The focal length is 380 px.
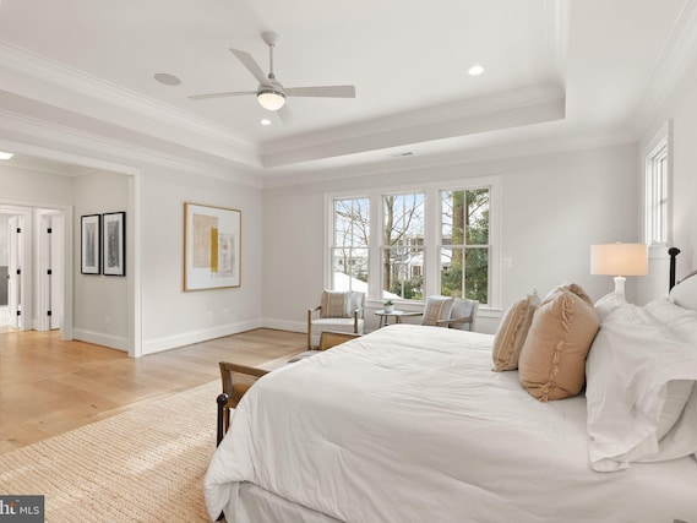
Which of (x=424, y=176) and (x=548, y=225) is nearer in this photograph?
(x=548, y=225)

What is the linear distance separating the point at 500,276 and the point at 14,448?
4.88 metres

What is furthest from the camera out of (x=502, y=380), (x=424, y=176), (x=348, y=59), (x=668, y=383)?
(x=424, y=176)

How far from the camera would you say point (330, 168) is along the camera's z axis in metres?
5.81

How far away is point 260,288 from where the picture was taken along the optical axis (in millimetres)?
6884

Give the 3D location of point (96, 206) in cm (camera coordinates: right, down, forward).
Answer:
(-378, -82, 568)

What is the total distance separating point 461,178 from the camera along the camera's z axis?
5.07 metres

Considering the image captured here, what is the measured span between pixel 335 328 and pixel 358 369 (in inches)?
123

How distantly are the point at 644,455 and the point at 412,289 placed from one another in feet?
14.5

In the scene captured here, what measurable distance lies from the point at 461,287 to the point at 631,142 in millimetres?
2496

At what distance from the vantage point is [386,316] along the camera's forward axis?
513 cm

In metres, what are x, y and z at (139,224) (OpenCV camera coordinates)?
(-2.72, -0.48, 4.92)

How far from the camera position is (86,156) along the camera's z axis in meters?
4.38

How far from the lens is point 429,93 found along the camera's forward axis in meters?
3.97

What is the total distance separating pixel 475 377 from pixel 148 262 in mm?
4609

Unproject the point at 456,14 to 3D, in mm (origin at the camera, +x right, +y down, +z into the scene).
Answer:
(779, -1787, 2717)

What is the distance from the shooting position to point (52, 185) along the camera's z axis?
5791mm

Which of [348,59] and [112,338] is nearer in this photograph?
[348,59]

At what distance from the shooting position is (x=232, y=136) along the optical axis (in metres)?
5.28

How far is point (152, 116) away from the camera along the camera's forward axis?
14.2 ft

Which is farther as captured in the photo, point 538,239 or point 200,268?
point 200,268

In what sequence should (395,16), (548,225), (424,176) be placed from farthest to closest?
(424,176) → (548,225) → (395,16)

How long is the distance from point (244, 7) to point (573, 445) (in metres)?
3.15
